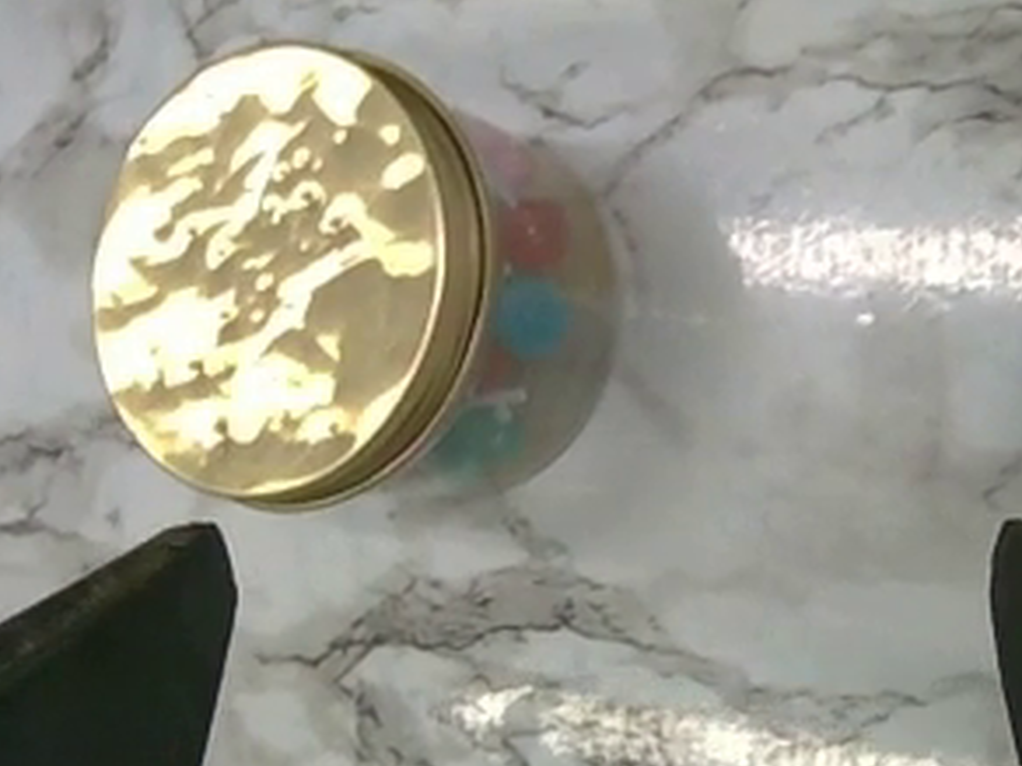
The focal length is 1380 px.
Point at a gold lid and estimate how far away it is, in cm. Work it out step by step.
Location: (288, 271)
Edge pixels: (236, 499), (347, 58)
Size in the image = sqrt((347 - 236)^2 + (499 - 58)^2) = 455 px
Real size ≈ 8.0 cm
Distance = focal length * real size / size in the image = 1380 * 8.0 / 455 = 24.3 cm
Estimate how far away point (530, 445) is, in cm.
28.2
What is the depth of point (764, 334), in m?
0.270
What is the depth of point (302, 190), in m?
0.240
